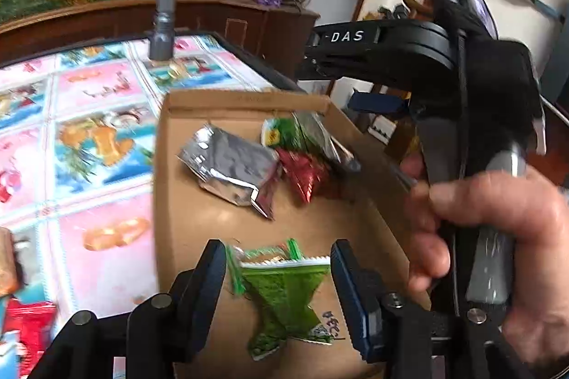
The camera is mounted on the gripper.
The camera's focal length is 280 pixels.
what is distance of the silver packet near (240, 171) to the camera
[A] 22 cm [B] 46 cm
A
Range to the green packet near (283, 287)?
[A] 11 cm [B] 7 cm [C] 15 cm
C
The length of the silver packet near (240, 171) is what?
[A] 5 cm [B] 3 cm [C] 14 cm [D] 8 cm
D
